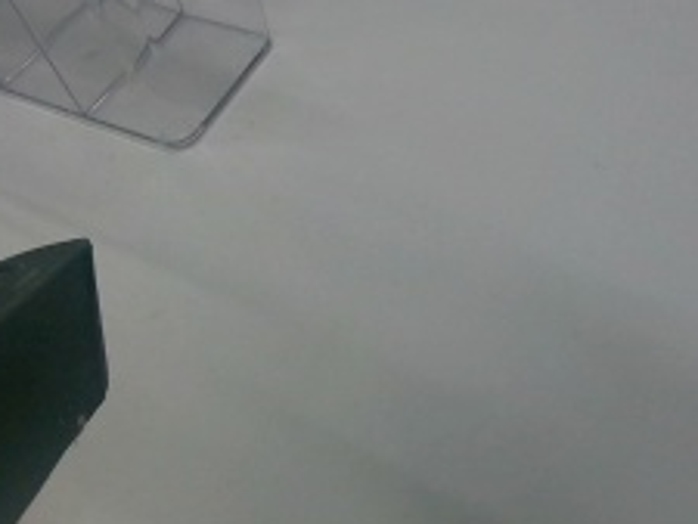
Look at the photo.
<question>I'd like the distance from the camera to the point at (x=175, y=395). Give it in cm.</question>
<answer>17.5 cm</answer>
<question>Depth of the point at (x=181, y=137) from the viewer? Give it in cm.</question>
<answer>22.0 cm</answer>
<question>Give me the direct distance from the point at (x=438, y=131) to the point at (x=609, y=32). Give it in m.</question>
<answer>0.072 m</answer>
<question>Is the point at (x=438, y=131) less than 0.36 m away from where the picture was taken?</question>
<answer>yes</answer>
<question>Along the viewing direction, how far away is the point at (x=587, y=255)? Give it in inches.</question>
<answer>7.1 in</answer>
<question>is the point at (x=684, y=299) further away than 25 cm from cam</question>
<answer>no</answer>
